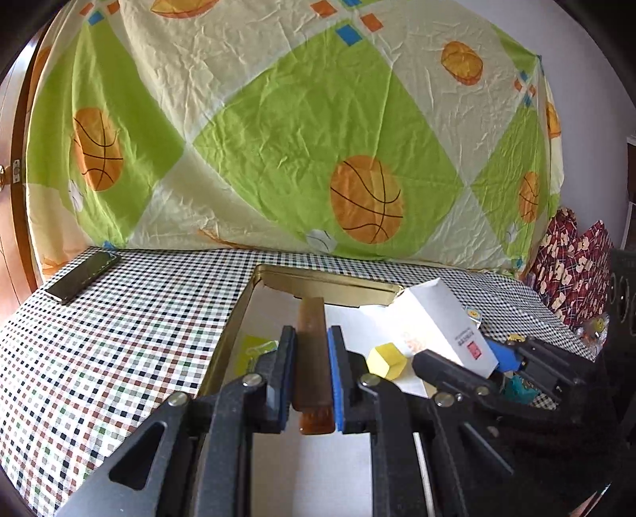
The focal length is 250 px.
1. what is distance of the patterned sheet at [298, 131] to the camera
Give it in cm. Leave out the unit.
33.7
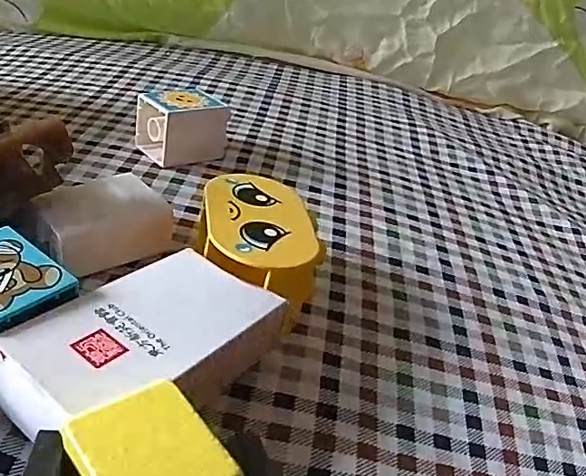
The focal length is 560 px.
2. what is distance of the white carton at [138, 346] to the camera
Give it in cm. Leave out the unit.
13.4
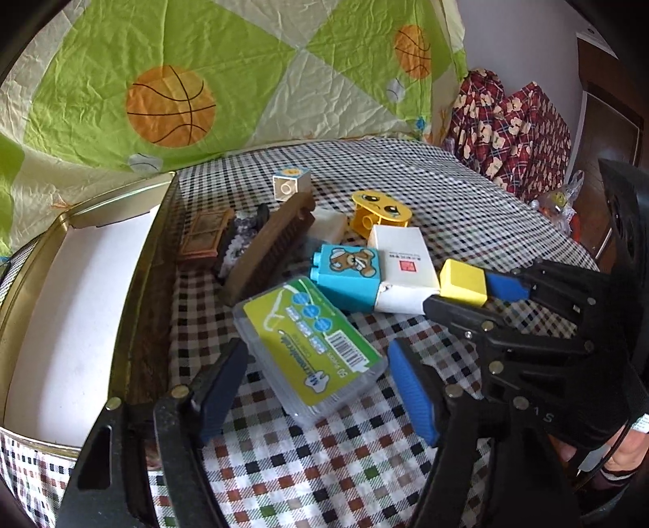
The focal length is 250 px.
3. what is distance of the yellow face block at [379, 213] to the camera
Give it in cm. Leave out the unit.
20.5
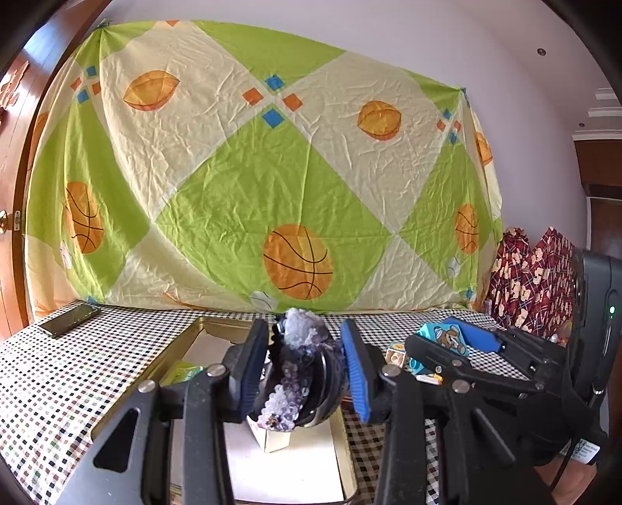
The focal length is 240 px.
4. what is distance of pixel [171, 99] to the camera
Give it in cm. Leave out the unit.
36.2
